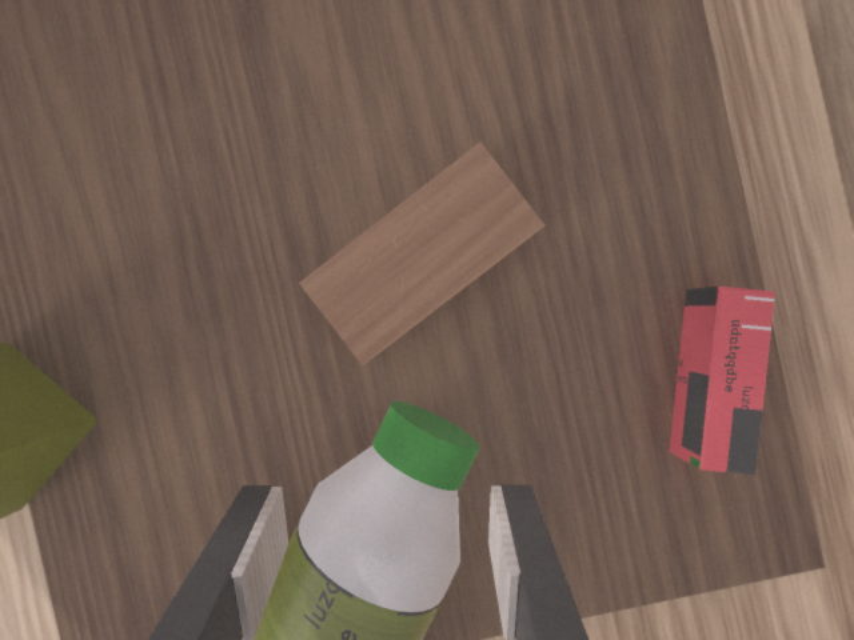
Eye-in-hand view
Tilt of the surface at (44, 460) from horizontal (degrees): 90
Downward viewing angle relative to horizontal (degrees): 89
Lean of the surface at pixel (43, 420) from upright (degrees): 0
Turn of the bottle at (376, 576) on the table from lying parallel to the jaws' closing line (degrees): 64
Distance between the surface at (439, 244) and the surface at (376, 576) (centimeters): 9.5
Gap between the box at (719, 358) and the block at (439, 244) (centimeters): 5.7
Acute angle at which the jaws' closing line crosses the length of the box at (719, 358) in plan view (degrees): 84
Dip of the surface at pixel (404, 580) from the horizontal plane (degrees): 20
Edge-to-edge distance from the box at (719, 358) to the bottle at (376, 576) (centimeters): 6.9
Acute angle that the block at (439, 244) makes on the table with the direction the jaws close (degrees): 37
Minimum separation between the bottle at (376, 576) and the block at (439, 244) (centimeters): 1.5
